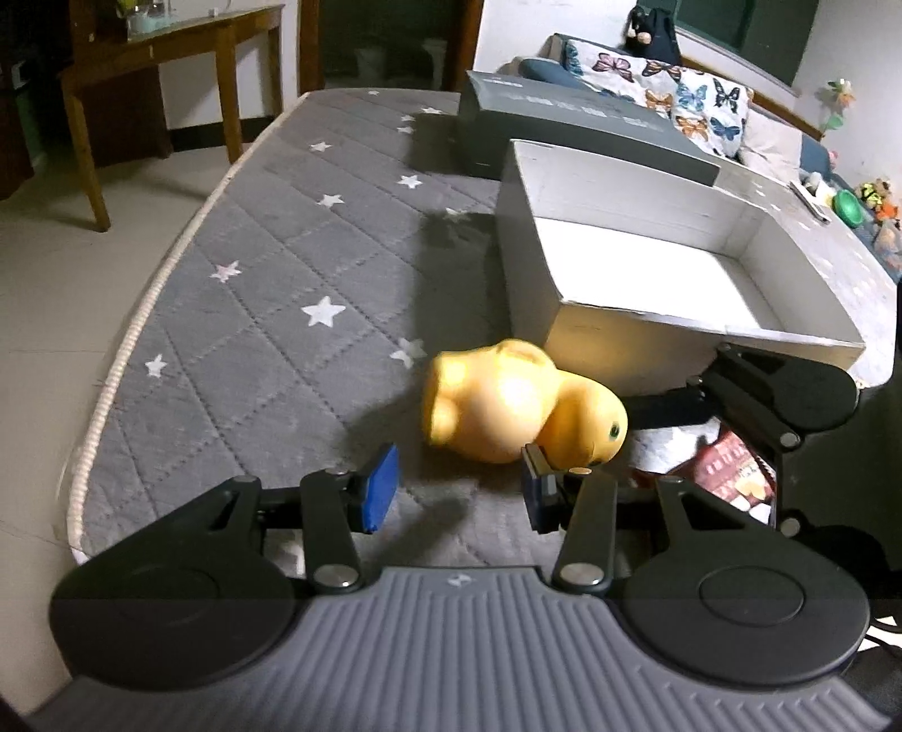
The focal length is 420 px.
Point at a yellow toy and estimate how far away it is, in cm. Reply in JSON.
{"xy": [502, 397], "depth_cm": 16.5}
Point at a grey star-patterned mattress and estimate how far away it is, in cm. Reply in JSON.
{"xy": [286, 331], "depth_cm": 23.1}
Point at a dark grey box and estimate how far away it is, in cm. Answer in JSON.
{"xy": [499, 110], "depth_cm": 33.8}
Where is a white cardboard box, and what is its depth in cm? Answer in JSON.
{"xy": [634, 268], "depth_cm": 32.0}
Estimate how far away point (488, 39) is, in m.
1.58
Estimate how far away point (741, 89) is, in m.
1.58
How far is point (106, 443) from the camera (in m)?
0.17
